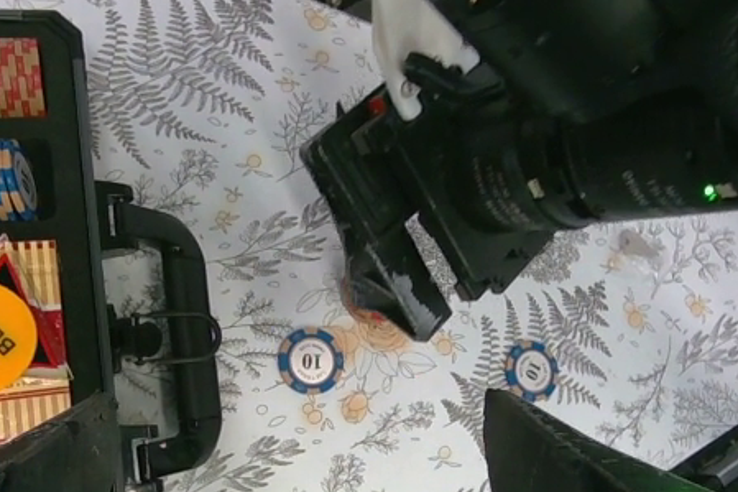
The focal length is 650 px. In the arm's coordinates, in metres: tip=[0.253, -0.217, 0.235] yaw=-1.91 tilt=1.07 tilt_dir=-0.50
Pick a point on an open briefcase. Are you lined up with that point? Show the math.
Open briefcase: at (86, 260)
Spot straight below the gripper: (198, 432)
Error right in the picture ≈ -0.059 m
Error up in the picture ≈ 0.080 m
Picture right, in the arm's axes = (cos(yaw), sin(yaw)) = (cos(-1.91), sin(-1.91)) = (-0.333, -0.943)
Picture up, in the arm's axes = (-sin(yaw), cos(yaw)) = (0.943, -0.333)
Move = error right × picture right + error up × picture up = -0.059 × (-0.333, -0.943) + 0.080 × (0.943, -0.333) = (0.095, 0.029) m
New position = tip + move = (0.253, -0.217) + (0.095, 0.029) = (0.348, -0.188) m
Distance to move = √(0.095² + 0.029²) = 0.099 m
Lined up (within 0.02 m)? 0.099 ≥ 0.02, so no
